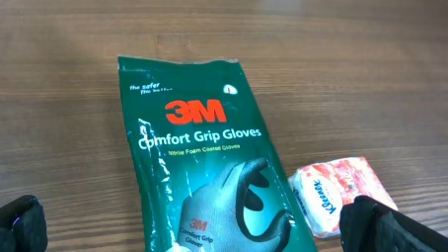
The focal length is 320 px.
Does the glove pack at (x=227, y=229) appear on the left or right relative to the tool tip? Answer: Right.
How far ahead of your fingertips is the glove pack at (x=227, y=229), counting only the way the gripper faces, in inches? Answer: 3.9 in.
